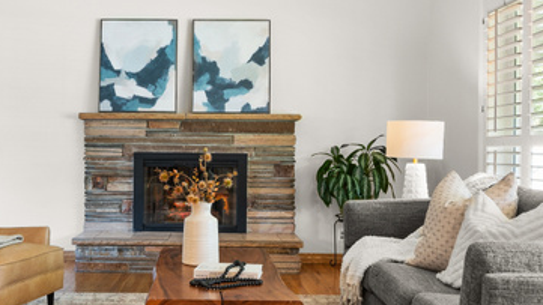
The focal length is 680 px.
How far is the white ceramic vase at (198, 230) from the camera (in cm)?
331.8
